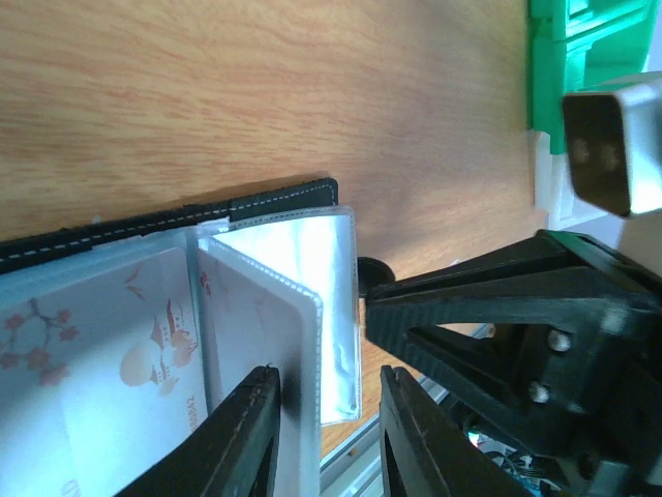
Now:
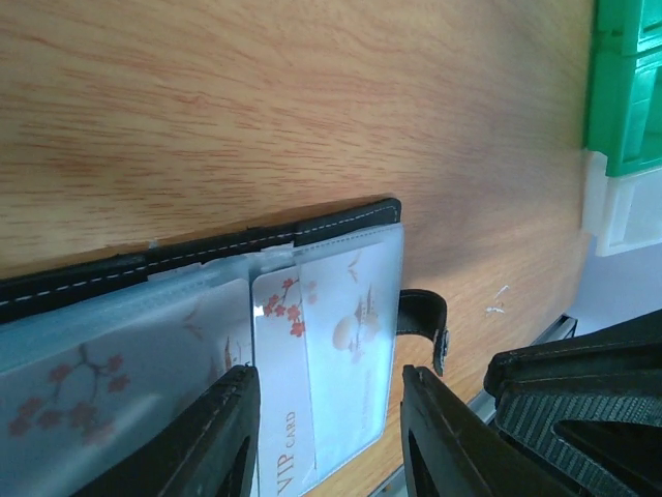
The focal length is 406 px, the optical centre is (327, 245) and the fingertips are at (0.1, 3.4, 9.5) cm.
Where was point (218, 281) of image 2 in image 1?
[157, 250]
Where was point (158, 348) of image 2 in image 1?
[103, 305]
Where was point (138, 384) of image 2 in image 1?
[86, 335]
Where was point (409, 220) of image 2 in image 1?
[346, 197]
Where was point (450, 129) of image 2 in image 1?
[381, 114]
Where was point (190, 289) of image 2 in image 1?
[131, 257]
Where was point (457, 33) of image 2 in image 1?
[380, 26]
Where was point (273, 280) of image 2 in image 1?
[210, 250]
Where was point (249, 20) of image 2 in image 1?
[171, 23]
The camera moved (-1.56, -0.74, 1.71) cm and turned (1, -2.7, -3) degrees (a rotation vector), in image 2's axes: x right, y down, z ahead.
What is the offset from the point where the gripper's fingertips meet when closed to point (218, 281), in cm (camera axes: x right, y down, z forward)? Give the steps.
Match in image 1: (157, 250)
Lens distortion: small
Corrected for the turn = (157, 250) rotated by (-1, 2.7, 3) degrees = (179, 249)
Shift in x = 179 - 218 = -39 px
Pixels from centre = 179 - 327 = -148 px
Depth = (focal length × move right - pixels from centre × move ahead) / shift = (406 × (-1.56) - (-148) × 1.71) / (-39) = (-633.36 - (-253.08)) / (-39) = -380.28 / (-39) = 9.8 cm
Right of the camera = (x - centre x) × depth / focal length = (218 - 327) × 9.8 / 406 = -2.6 cm
Down from the camera = (y - centre y) × depth / focal length = (281 - 245) × 9.8 / 406 = 0.9 cm
From the fingertips = (right, down, depth) - fingertips = (-2.6, 0.9, 9.8) - (0.1, 3.4, 9.5) = (-2.7, -2.5, 0.3) cm
Between the fingers? no
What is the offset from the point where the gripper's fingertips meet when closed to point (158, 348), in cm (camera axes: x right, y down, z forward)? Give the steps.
Match in image 1: (103, 305)
Lens distortion: small
Corrected for the turn = (103, 305) rotated by (-1, 2.7, 3) degrees = (124, 300)
Shift in y = 300 - 348 = -48 px
Pixels from centre = 300 - 245 = 55 px
Depth = (focal length × move down - pixels from centre × move ahead) / shift = (406 × (-0.74) - 55 × 1.71) / (-48) = (-300.44 - 94.05) / (-48) = -394.49 / (-48) = 8.2 cm
Right of the camera = (x - centre x) × depth / focal length = (158 - 327) × 8.2 / 406 = -3.4 cm
Down from the camera = (y - centre y) × depth / focal length = (348 - 245) × 8.2 / 406 = 2.1 cm
From the fingertips = (right, down, depth) - fingertips = (-3.4, 2.1, 8.2) - (0.1, 3.4, 9.5) = (-3.5, -1.3, -1.3) cm
Between the fingers? maybe
